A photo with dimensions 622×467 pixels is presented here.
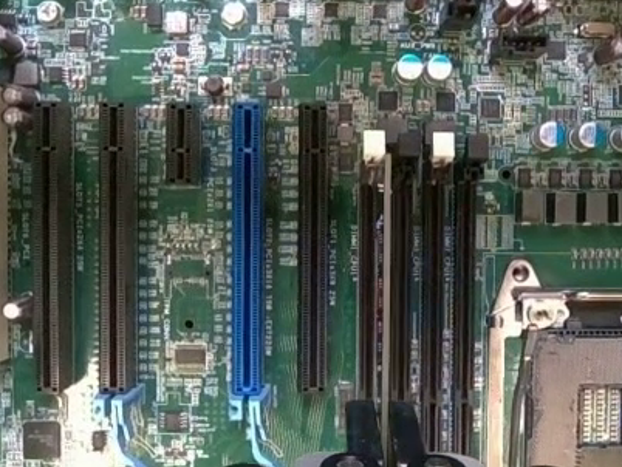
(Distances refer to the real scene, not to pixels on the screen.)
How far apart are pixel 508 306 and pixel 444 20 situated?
0.305 ft

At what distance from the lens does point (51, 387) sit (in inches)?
7.41

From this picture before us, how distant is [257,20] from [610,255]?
0.138 meters

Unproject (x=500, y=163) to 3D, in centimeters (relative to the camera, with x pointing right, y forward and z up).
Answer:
(6.2, 19.6, 2.3)

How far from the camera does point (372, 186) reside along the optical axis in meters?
0.194

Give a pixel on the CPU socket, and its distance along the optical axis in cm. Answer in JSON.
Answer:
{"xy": [604, 399], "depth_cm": 19.5}

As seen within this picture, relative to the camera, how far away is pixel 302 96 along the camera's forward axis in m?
0.197

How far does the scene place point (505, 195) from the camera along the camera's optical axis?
0.196 metres

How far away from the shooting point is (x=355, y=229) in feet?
0.646

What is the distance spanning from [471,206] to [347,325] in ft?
0.180

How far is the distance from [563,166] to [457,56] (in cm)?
5.0

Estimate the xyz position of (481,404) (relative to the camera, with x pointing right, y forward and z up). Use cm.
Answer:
(5.6, 19.7, -5.6)

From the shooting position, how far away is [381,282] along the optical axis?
7.67 inches

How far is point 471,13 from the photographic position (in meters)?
0.181

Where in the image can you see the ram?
(384, 322)

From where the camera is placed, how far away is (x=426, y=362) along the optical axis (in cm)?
19.5
